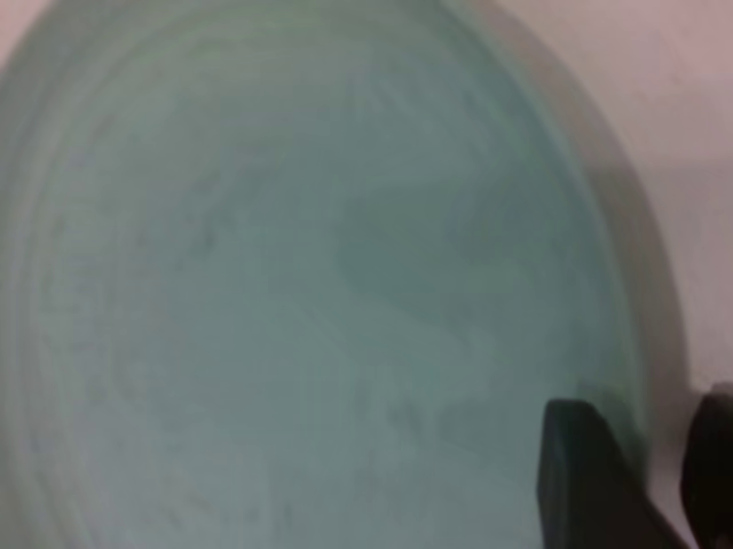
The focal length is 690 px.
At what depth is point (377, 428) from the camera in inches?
6.03

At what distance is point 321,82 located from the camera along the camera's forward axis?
0.515 feet

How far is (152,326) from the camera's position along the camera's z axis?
0.604 feet

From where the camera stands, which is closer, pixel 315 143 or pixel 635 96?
pixel 635 96

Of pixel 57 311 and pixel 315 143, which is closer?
pixel 315 143

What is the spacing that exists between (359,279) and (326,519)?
2.20 inches

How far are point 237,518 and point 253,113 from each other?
9.9 centimetres

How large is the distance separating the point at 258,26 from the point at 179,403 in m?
0.10

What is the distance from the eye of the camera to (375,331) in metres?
0.15

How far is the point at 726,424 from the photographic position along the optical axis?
0.378ft

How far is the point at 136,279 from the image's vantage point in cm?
18.6

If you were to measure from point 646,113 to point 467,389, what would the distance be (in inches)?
2.44

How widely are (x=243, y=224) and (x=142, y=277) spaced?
0.04 metres

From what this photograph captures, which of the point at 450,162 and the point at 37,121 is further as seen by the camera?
the point at 37,121

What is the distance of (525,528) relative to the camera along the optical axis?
13.6 centimetres

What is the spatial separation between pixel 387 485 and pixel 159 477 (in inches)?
2.67

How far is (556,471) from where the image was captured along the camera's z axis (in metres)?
0.11

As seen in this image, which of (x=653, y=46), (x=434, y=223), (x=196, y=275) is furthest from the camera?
(x=196, y=275)

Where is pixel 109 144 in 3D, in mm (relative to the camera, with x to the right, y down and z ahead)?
(-68, -37, 189)

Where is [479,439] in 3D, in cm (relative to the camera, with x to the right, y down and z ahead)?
(2.4, 3.2, 14.1)

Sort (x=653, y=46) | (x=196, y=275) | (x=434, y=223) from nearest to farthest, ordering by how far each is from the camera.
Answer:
(x=653, y=46) → (x=434, y=223) → (x=196, y=275)

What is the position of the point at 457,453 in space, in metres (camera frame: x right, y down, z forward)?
(0.020, 0.036, 0.144)

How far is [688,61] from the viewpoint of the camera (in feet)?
0.40
